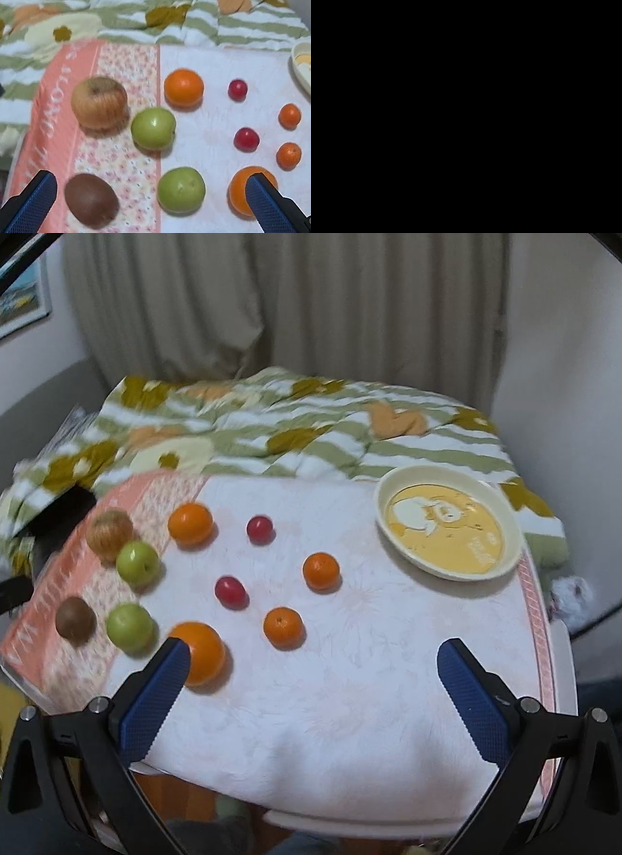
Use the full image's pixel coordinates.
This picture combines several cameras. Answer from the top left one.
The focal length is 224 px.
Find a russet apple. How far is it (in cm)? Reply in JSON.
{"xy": [100, 103], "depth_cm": 25.6}
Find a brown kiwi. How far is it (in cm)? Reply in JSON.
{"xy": [91, 205], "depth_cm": 20.5}
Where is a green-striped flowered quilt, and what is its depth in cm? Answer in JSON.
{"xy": [136, 3], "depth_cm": 82.5}
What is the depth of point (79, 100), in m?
0.257
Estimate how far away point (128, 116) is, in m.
0.315
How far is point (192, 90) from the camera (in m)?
0.300
